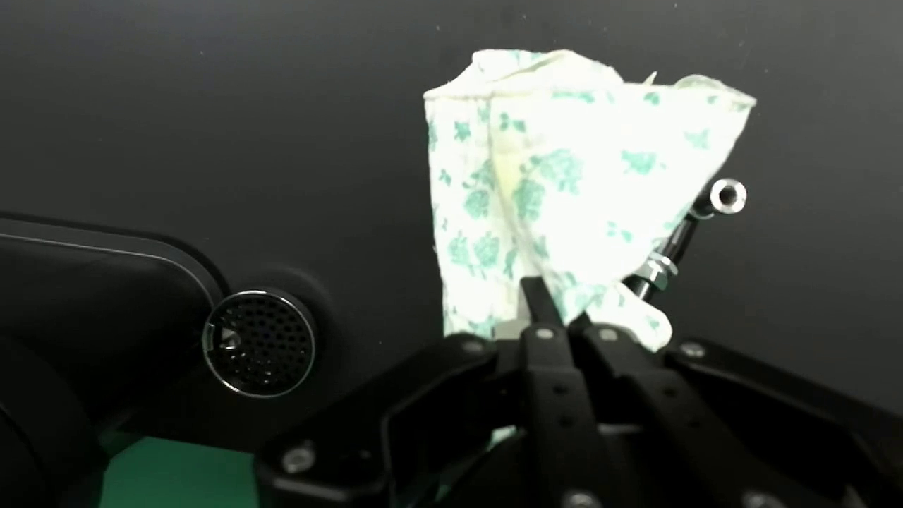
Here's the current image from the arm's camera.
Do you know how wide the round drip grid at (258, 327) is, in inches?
It measures about 3.5 in.

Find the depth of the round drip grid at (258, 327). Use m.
Somewhere near 0.406 m.

